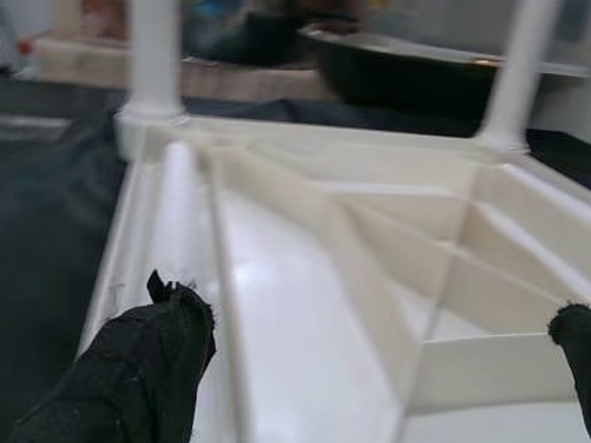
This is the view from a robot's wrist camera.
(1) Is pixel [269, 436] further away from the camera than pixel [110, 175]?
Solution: no
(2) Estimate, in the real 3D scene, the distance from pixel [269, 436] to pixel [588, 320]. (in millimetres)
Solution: 134
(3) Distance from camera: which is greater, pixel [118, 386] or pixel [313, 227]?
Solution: pixel [313, 227]
